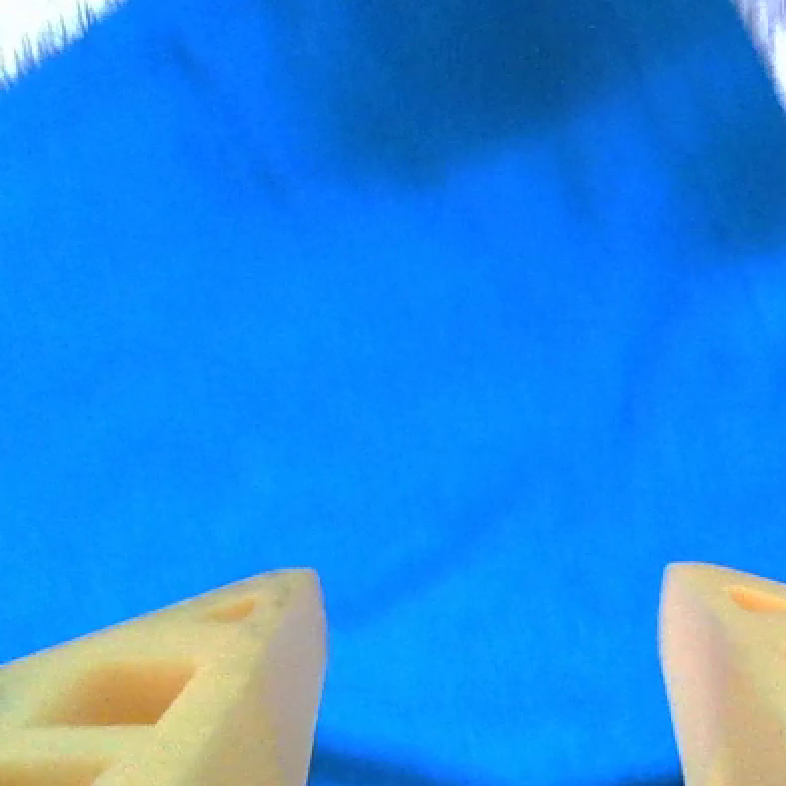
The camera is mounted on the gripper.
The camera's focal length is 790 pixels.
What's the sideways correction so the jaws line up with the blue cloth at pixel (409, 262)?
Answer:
1.5 centimeters to the left
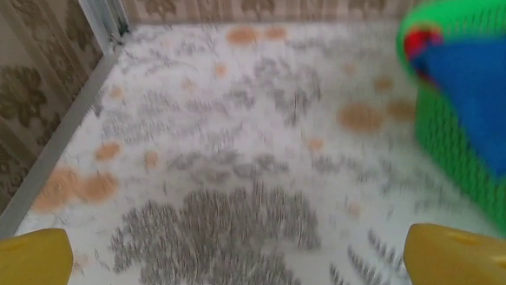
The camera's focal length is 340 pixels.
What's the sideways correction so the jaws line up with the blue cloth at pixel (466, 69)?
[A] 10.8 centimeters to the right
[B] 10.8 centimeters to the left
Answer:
[A] 10.8 centimeters to the right
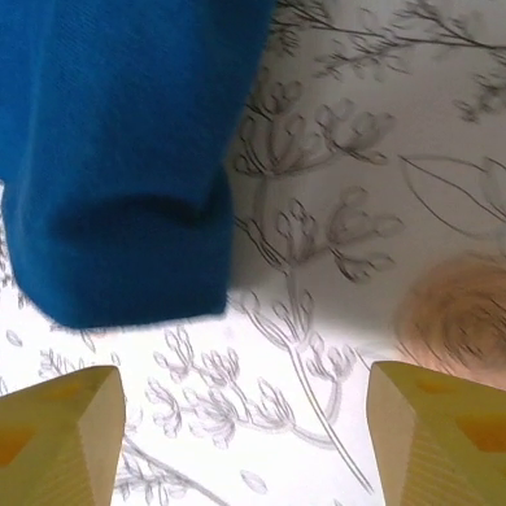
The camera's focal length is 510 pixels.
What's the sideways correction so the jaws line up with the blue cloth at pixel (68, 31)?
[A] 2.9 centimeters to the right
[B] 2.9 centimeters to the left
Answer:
[B] 2.9 centimeters to the left
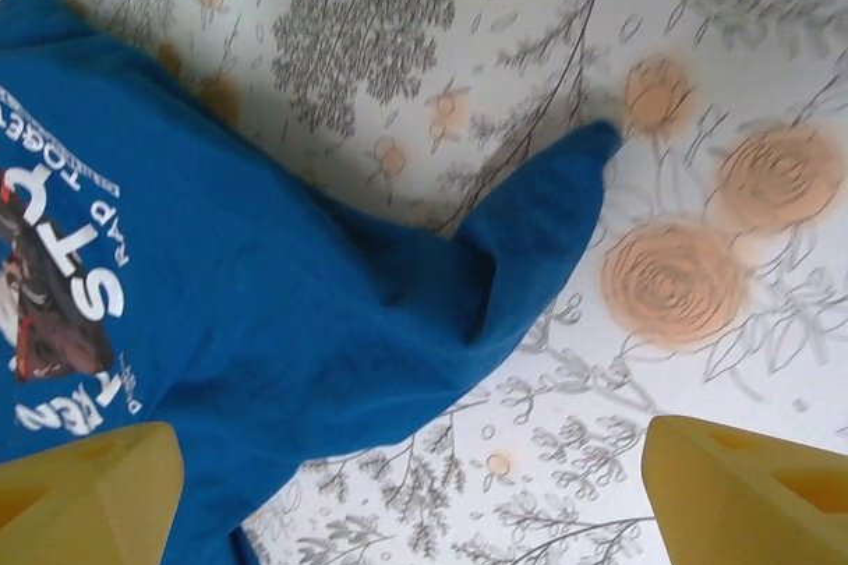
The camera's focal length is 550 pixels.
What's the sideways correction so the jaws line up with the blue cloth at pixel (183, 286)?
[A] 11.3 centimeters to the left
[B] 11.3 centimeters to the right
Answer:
[A] 11.3 centimeters to the left
